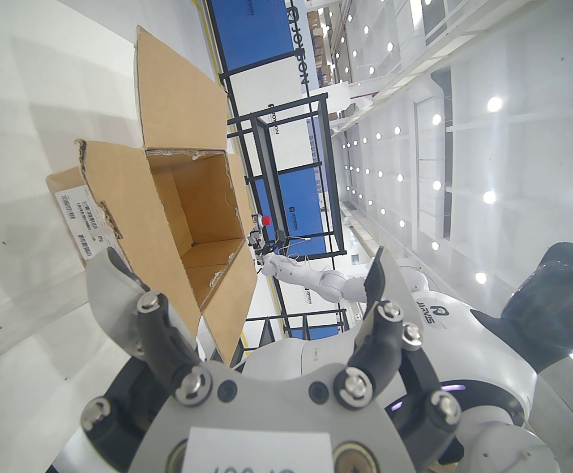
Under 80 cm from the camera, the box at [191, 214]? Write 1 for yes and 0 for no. 1
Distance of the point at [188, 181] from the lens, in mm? Looks like 538 mm.
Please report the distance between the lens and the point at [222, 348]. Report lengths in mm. Close to 340 mm.
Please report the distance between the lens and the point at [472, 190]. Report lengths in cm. 395.0 cm, roughly.
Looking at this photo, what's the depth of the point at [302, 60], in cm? About 271.1 cm.
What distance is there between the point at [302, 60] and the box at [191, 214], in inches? I get 125.7 in.
